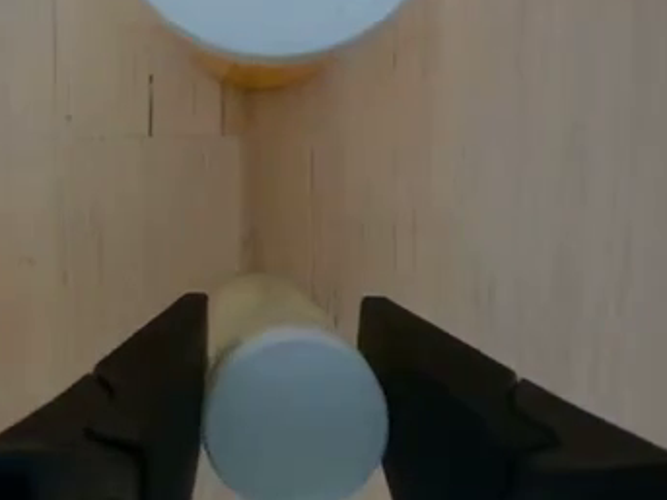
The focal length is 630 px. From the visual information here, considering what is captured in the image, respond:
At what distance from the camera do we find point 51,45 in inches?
5.52

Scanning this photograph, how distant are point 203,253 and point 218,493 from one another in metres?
0.061

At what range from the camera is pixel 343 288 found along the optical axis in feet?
0.521

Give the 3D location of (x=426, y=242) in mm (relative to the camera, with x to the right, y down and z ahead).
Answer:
(22, -2, 161)

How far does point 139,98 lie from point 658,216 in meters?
0.132

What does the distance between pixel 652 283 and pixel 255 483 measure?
126 mm

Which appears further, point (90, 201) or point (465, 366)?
point (90, 201)

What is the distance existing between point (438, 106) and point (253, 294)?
6.5 cm

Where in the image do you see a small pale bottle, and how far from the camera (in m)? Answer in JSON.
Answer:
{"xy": [294, 417], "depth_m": 0.086}

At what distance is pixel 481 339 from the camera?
0.166m

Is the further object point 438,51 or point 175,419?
point 438,51

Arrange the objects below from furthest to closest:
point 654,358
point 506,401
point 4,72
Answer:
point 654,358
point 4,72
point 506,401

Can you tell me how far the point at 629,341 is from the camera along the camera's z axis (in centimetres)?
17.3

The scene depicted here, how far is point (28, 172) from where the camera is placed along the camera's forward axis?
0.469 feet

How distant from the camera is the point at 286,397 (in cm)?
8.6

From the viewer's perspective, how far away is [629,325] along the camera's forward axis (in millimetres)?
172

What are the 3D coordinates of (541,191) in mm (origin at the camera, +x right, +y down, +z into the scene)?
(50, -15, 164)

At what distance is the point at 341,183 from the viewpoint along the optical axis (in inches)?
6.11
